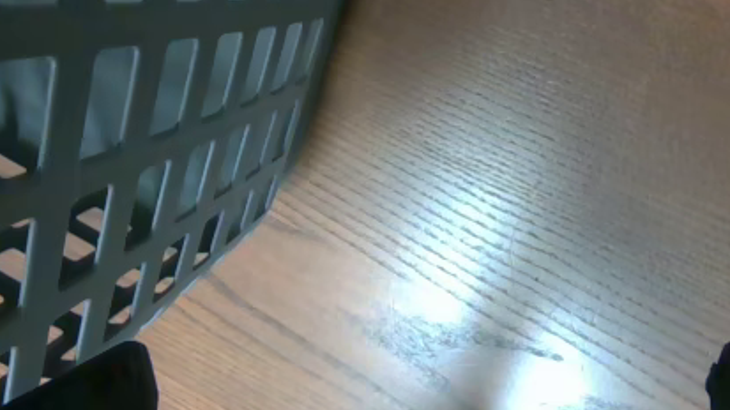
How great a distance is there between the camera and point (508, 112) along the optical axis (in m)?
0.263

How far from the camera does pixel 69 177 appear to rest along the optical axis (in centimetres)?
13.0

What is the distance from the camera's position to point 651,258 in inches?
10.16

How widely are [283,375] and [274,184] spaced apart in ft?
0.461

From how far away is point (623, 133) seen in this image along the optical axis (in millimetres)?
246

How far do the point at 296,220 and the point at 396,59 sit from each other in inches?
4.25

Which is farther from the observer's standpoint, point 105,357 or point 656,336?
point 656,336

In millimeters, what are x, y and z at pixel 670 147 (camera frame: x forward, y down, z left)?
(240, -25, -135)

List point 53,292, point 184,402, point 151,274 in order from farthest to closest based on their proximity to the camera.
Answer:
point 184,402 → point 151,274 → point 53,292

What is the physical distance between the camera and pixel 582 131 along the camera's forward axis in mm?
253

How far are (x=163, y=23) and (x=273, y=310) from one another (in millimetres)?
240

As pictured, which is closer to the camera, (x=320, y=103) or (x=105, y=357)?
(x=105, y=357)

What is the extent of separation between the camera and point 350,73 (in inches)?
11.33

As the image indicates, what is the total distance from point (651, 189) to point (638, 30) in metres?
0.071

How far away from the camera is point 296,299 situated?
1.128ft

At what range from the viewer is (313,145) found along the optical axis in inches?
12.18

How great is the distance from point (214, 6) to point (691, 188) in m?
0.210

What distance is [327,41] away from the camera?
26.9cm

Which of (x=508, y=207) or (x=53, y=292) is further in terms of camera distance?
(x=508, y=207)

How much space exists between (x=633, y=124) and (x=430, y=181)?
0.330ft

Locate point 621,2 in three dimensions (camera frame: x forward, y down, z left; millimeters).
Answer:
(230, -86, -109)

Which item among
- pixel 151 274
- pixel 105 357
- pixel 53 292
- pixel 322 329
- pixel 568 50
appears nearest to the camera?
pixel 105 357

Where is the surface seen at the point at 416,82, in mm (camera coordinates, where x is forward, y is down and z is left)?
(276, -60, -25)
